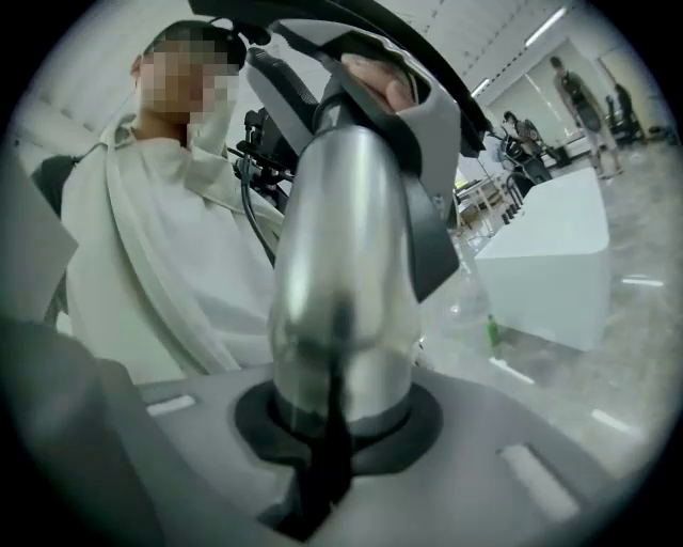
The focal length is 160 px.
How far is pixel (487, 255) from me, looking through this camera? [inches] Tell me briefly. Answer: Pixel (487, 255) has a depth from the camera of 29.0 in.
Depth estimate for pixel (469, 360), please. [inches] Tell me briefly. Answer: From the lens, pixel (469, 360) is about 32.3 in away.
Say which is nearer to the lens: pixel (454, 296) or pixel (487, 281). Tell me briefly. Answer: Weighing pixel (454, 296) against pixel (487, 281) for camera distance, the nearer is pixel (487, 281).
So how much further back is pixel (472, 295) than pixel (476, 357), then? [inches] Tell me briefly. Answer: The extra depth of pixel (472, 295) over pixel (476, 357) is 21.5 in.
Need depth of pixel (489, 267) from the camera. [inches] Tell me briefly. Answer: The range from the camera to pixel (489, 267) is 28.8 in.
